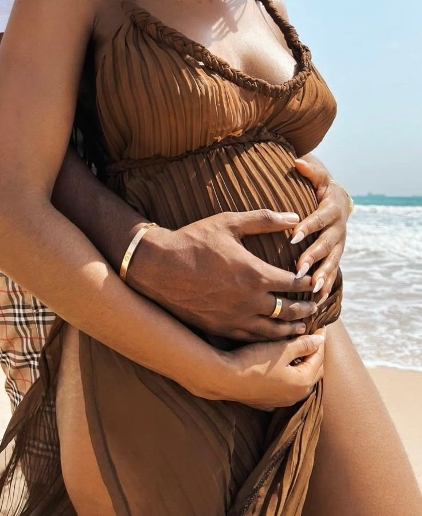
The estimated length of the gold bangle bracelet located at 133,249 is 62 millimetres.
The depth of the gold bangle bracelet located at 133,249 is 906 millimetres.
